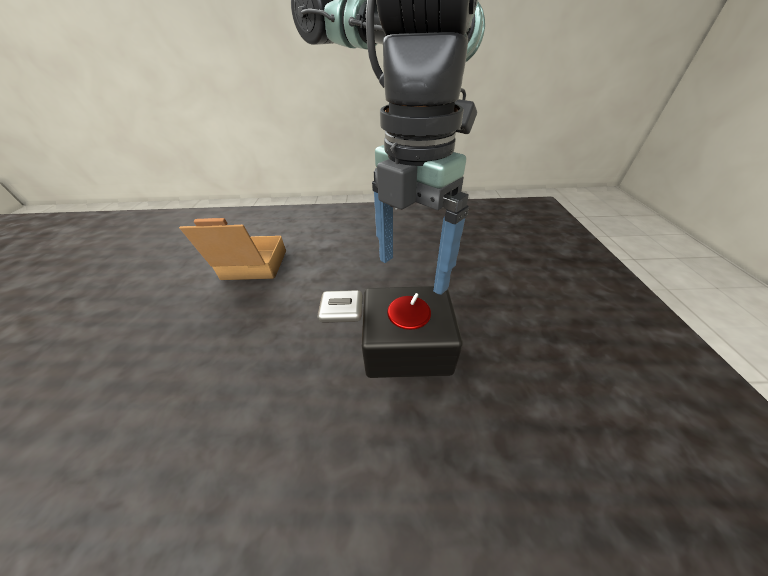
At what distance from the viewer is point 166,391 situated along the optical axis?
468 mm

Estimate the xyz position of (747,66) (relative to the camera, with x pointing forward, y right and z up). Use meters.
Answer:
(1.729, 2.326, 1.417)

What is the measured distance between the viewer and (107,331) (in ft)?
1.862

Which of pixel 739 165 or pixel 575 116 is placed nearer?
pixel 739 165

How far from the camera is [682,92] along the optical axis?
2.105m

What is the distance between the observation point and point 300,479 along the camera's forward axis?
37.0cm

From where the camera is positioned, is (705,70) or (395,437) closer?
(395,437)

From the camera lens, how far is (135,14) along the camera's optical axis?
184.4 centimetres

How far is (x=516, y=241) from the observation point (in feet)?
2.506

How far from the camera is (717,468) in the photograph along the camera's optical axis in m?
0.366

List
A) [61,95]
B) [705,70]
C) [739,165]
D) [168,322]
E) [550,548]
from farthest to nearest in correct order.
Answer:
[61,95]
[705,70]
[739,165]
[168,322]
[550,548]

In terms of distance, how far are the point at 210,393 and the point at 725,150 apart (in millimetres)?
3186

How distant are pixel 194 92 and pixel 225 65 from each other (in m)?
0.353

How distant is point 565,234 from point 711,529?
0.653 metres

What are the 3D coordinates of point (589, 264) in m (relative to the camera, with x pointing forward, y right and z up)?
(0.683, 0.519, 0.059)

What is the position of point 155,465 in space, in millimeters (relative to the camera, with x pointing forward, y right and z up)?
(387, -327, -254)

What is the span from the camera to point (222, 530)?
33.4 cm

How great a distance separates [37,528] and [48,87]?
337.7cm

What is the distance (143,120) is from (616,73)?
3.847m

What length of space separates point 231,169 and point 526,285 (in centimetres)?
284.9

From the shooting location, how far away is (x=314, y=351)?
20.40 inches

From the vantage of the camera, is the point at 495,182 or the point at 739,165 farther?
the point at 495,182

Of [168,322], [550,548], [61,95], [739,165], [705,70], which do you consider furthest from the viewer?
[61,95]
